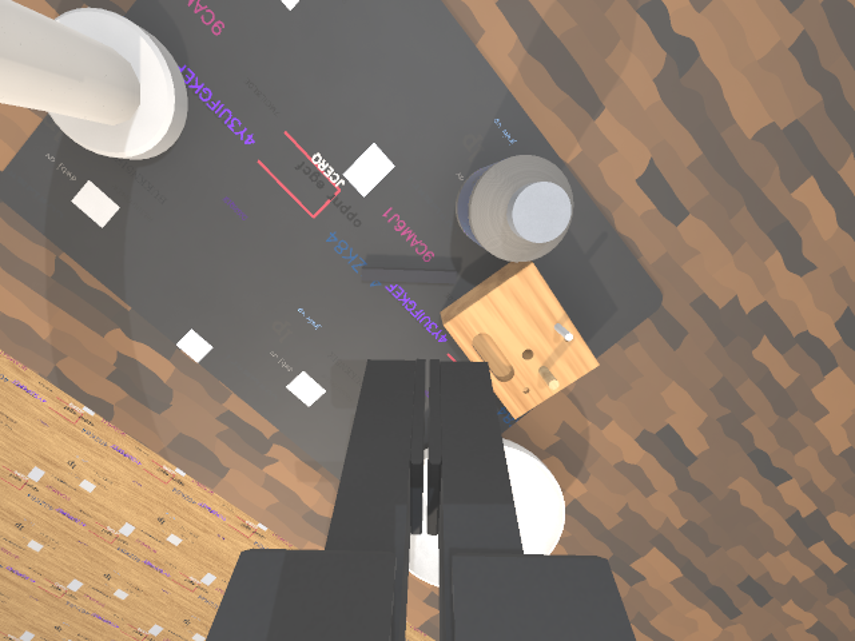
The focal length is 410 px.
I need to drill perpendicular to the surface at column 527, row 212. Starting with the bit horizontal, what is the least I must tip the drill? 90°.
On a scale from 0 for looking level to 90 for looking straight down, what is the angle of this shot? 73°.
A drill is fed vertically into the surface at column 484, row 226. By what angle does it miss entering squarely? 54°.
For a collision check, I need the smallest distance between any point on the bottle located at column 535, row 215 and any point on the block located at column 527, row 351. 1.4 centimetres.
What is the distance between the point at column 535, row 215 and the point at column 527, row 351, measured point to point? 15.5 centimetres.
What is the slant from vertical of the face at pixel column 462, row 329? 90°.
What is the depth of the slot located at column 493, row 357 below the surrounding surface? 1.0 centimetres.
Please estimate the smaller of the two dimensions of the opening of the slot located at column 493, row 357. 1.6 centimetres.
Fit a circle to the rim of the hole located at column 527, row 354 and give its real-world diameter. 0.9 centimetres.
